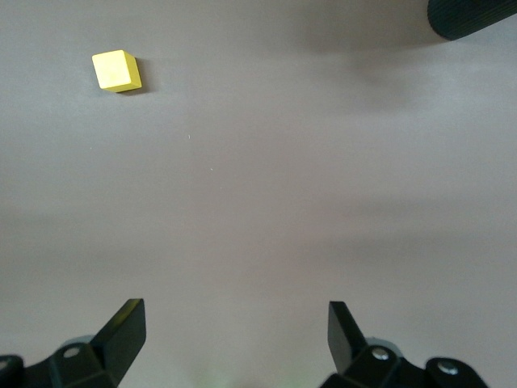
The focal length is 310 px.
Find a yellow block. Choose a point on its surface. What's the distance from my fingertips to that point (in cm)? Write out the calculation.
Where the fingertips would meet: pixel (239, 309), depth ≈ 16.4 cm
Yellow block: pixel (115, 66), depth ≈ 46.4 cm
Ahead = object depth - fingertip depth = 46.4 - 16.4 = 30.0 cm
Right of the fingertips ≈ -20.5 cm
Down from the fingertips ≈ -25.2 cm
Total distance = sqrt(ahead^2 + right^2 + down^2) = sqrt(30.0^2 + (-20.5)^2 + (-25.2)^2) = 44.2 cm
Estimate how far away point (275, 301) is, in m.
0.609
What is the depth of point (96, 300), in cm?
60.3
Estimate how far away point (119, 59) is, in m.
0.462
